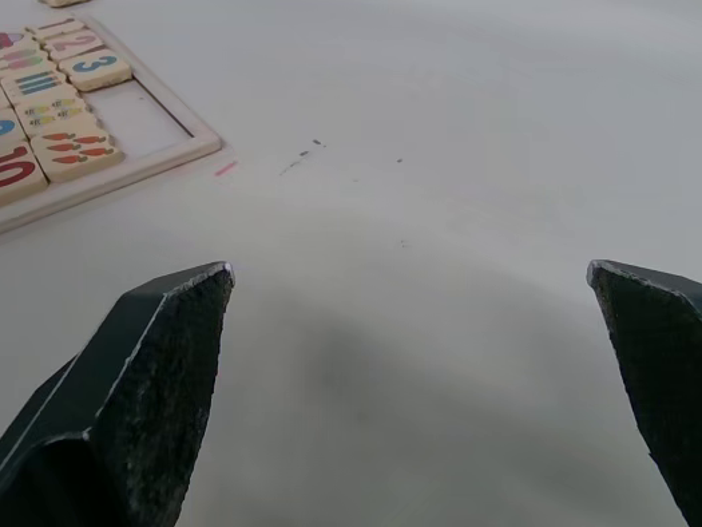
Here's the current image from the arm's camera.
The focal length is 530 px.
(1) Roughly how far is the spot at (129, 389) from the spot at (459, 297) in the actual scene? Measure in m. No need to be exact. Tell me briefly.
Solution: The 3D distance between the spot at (129, 389) and the spot at (459, 297) comes to 0.11 m.
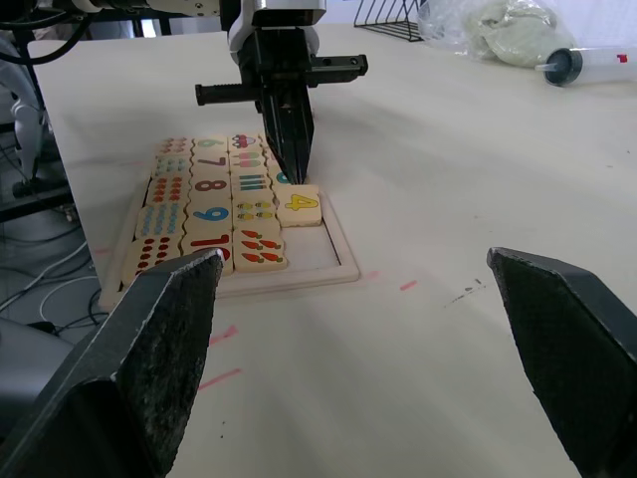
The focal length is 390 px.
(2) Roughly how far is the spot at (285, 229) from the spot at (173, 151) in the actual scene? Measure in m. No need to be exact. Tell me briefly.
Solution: The 3D distance between the spot at (285, 229) and the spot at (173, 151) comes to 0.15 m.
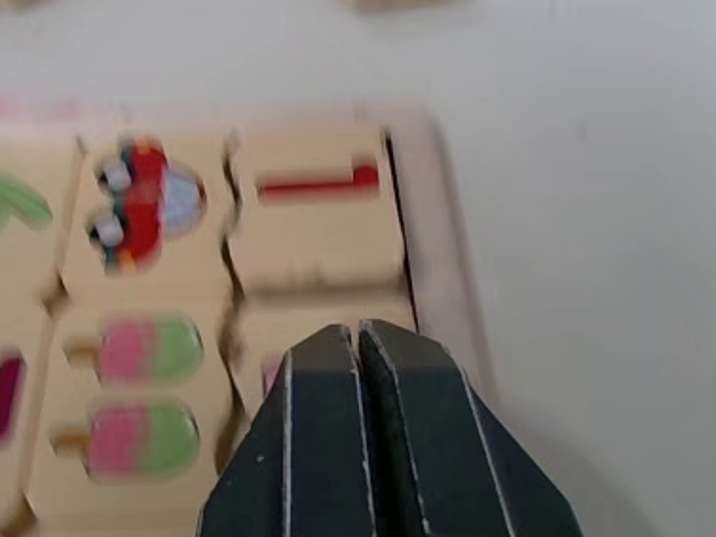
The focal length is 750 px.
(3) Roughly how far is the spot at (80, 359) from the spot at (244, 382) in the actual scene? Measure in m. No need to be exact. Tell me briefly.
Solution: The 3D distance between the spot at (80, 359) and the spot at (244, 382) comes to 0.03 m.
